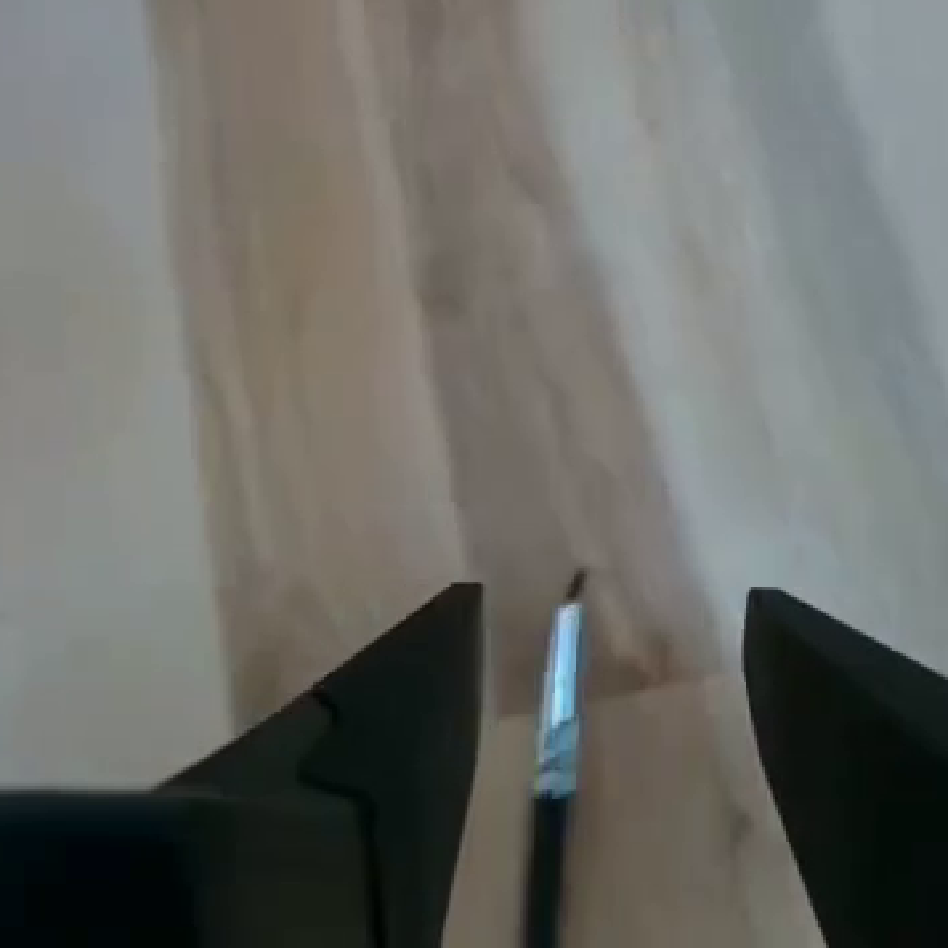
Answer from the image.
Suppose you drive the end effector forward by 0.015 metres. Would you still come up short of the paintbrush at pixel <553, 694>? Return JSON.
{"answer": true}

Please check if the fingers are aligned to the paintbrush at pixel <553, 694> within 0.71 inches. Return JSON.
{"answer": false}

